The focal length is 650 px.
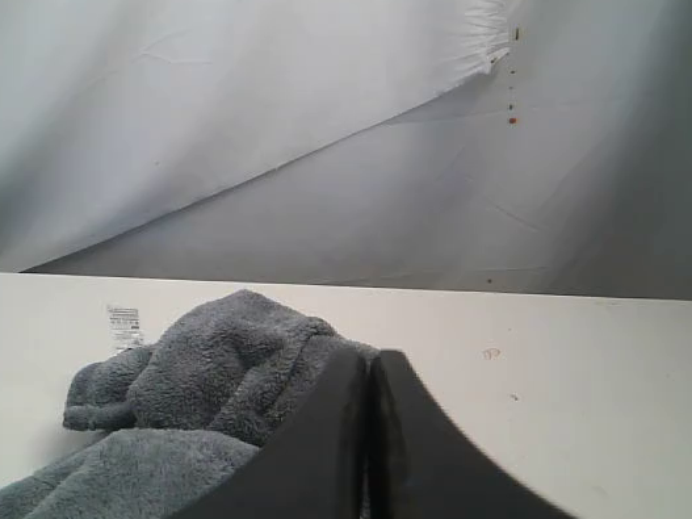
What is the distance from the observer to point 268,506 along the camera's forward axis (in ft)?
0.217

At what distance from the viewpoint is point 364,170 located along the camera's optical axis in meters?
0.910

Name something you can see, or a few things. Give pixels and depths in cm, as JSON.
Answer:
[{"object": "towel", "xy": [216, 368], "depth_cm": 43.2}]

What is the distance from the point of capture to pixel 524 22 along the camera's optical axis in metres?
0.817

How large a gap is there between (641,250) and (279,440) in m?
0.952

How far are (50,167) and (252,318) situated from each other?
0.599 m

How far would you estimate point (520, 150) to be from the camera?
88.4 centimetres

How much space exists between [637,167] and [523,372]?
467 millimetres

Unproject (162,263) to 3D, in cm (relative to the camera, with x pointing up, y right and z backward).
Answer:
(-0.6, -27.9, -99.0)

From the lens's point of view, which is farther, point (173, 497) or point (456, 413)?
point (456, 413)

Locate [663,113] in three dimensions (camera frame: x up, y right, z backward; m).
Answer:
(0.191, 0.416, -0.844)

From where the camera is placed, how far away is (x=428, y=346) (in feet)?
1.952

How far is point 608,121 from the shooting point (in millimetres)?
856

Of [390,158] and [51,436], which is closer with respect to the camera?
[51,436]

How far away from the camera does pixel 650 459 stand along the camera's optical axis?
17.54 inches

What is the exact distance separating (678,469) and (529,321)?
8.67 inches

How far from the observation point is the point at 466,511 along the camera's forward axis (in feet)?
0.214

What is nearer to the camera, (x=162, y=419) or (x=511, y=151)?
(x=162, y=419)
